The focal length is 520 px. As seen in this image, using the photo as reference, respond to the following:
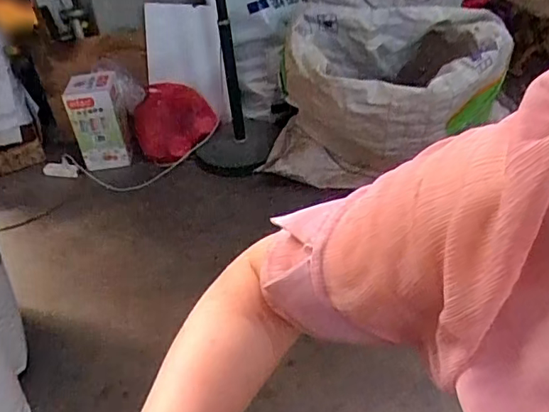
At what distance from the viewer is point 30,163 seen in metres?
1.879

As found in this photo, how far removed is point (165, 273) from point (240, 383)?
106.0 cm

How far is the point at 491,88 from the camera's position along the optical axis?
4.566 feet

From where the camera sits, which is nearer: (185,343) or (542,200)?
(542,200)

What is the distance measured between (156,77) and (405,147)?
93.4 cm

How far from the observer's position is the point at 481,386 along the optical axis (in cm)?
25.2

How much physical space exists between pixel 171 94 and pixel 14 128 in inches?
22.53

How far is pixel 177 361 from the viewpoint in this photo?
362 millimetres

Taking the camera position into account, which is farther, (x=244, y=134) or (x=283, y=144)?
(x=244, y=134)

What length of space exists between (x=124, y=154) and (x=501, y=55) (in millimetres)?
1205

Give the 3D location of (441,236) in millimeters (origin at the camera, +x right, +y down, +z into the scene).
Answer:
(79, 14, 246)

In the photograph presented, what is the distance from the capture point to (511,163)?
20.8 centimetres

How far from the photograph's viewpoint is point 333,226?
33.8 cm

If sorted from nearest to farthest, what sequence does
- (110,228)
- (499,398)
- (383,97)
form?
(499,398)
(383,97)
(110,228)

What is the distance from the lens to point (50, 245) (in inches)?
58.95

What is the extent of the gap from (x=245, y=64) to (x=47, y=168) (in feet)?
2.565

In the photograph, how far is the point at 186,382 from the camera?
1.144 ft

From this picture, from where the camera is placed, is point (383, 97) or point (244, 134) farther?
point (244, 134)

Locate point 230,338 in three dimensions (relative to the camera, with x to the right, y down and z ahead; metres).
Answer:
(-0.031, 0.094, 0.369)

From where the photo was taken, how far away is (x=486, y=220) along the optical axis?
0.226 m

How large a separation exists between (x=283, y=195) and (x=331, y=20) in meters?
0.538

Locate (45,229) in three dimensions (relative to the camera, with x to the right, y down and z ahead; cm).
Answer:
(-68.4, 6.9, 155.7)

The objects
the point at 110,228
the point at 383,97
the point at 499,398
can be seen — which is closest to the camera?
the point at 499,398
